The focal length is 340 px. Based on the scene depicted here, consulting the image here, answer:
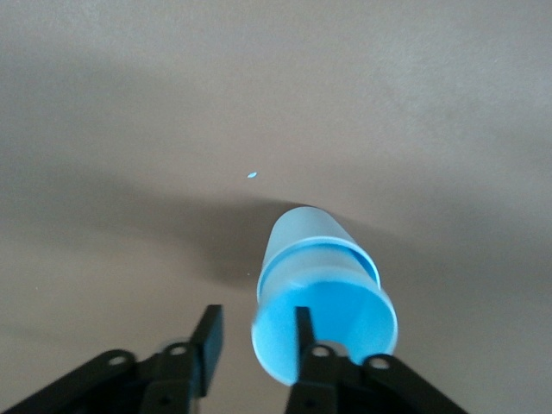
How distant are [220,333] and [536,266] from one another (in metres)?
0.293

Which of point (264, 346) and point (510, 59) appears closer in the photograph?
point (264, 346)

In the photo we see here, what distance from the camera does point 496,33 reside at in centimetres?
23.0

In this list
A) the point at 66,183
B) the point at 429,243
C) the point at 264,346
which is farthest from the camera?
the point at 429,243

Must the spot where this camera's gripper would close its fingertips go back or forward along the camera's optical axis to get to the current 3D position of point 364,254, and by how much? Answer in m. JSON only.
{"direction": "forward", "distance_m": 0.032}

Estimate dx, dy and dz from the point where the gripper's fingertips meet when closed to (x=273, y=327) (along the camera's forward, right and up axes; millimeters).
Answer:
(20, 8, -2)

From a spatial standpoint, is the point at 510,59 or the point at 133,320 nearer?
the point at 510,59

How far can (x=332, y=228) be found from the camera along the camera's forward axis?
219 millimetres

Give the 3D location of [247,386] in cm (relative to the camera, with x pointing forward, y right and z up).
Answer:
(33.6, -3.1, -17.8)

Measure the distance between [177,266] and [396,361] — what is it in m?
0.215

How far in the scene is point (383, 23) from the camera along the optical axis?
8.86 inches

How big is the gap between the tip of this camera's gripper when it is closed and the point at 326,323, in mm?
56

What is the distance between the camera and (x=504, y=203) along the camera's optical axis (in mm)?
274

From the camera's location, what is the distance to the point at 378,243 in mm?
283

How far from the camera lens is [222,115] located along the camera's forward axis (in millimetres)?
243

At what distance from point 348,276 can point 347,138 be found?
0.405 ft

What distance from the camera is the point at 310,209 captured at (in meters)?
0.264

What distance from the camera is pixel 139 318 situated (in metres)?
0.302

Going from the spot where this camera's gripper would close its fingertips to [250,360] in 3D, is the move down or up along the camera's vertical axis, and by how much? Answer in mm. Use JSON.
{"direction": "down", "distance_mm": 84}

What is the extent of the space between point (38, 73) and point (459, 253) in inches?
13.95

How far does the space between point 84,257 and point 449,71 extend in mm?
320

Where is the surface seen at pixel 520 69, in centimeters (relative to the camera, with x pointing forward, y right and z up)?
(23.8, 17.4, 10.2)

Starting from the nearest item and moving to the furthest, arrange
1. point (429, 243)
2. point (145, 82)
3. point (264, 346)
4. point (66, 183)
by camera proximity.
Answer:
1. point (264, 346)
2. point (145, 82)
3. point (66, 183)
4. point (429, 243)

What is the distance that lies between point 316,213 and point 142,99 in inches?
5.95

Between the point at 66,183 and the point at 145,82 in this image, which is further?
the point at 66,183

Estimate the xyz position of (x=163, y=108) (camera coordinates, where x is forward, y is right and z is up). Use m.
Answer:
(0.240, -0.083, 0.074)

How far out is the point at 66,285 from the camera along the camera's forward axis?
0.943 ft
